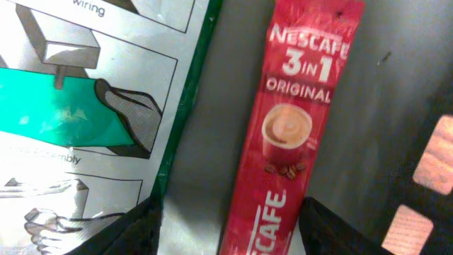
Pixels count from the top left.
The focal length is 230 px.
For the TCP to aim directly at the packet at <313, 24>, the required in-plane correction is 0.030 metres right and 0.070 metres up.
